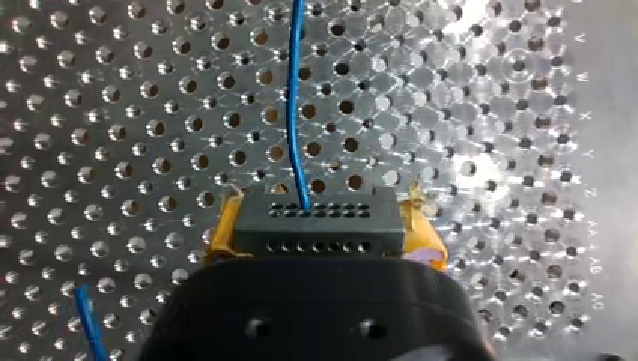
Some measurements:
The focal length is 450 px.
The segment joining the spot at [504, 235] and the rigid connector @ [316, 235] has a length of 16.8 cm.
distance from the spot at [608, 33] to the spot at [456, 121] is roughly 8.9 cm
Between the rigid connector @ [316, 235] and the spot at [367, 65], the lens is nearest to the rigid connector @ [316, 235].
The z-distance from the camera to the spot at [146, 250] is 24.3 cm.
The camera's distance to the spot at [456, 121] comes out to 23.7 cm.
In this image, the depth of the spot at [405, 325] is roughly 7.1 cm.
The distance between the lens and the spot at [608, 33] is 23.3 cm.
